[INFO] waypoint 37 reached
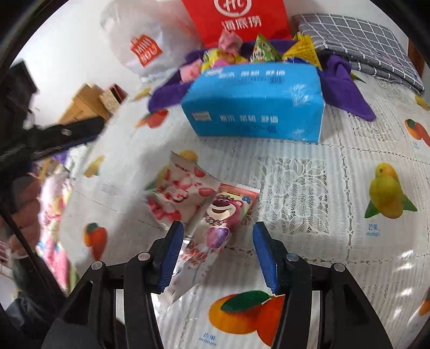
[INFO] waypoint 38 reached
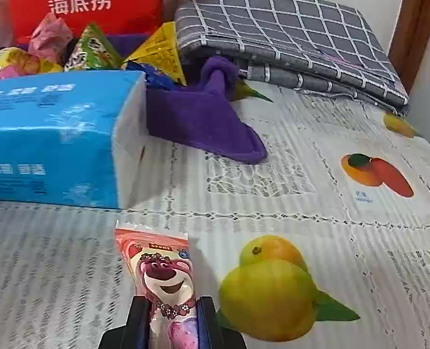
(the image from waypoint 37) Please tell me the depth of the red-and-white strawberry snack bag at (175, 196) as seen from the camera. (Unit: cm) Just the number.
15.6
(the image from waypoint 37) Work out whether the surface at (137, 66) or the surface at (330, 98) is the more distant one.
surface at (137, 66)
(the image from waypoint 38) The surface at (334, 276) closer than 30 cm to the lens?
Yes.
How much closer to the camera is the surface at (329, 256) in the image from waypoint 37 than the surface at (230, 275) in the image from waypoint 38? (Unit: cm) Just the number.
4.3
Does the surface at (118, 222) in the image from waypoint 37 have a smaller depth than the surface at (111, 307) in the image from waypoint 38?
No.
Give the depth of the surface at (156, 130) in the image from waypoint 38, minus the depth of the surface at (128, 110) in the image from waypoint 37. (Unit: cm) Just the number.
-13.6
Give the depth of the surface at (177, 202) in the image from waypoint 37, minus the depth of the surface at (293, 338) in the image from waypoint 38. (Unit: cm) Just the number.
3.2
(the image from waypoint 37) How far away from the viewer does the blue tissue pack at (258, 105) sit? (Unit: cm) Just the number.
14.3
